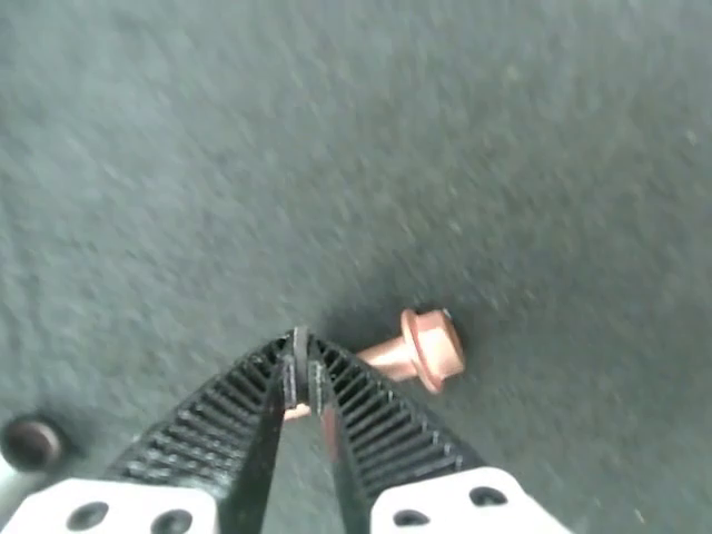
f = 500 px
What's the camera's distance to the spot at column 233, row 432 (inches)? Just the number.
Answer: 3.5
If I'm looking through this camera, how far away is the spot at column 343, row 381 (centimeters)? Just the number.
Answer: 10.9
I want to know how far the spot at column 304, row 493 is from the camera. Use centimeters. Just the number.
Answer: 17.0
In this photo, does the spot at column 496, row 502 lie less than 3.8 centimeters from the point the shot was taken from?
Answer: nope
